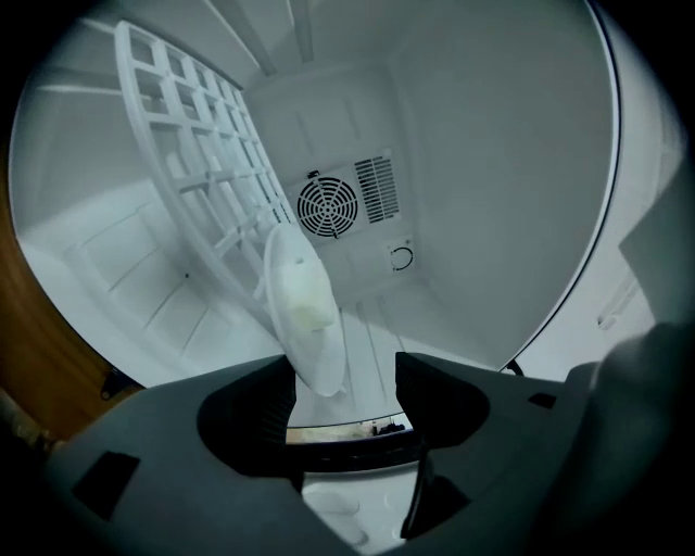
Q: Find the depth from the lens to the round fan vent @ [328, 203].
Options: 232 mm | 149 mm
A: 232 mm
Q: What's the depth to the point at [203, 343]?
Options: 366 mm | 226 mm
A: 226 mm
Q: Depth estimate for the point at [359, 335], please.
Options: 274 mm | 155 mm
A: 274 mm
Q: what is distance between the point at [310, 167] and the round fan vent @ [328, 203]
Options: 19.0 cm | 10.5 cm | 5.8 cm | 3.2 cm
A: 5.8 cm
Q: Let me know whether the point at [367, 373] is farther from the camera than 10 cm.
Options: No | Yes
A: Yes
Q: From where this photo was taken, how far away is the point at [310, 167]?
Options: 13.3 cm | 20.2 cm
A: 20.2 cm
